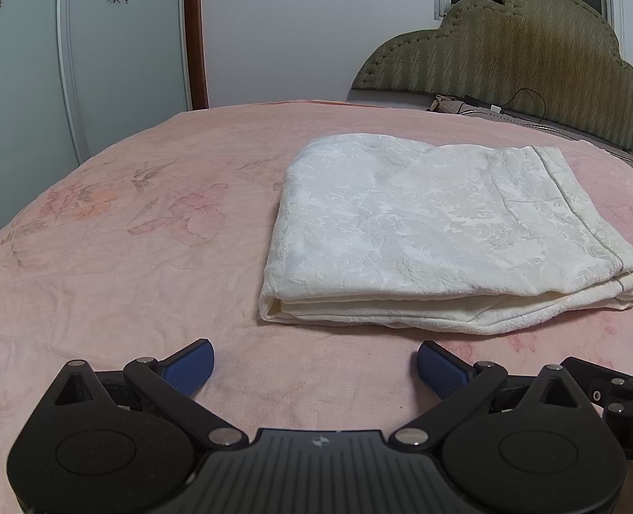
The camera's distance to the bed at pixel (132, 248) is greater than its distance to the pants at pixel (443, 236) by 0.057 m.
The camera is separated from point (354, 437) by 0.060 m.
Straight-line distance, the pants at pixel (443, 236) to the pale wardrobe door at pixel (123, 57): 1.252 m.
The distance from point (174, 182) to the bed at pixel (132, 248) is 0.139 m.
distance from point (471, 352) to point (550, 66) is roughly 1.676 m
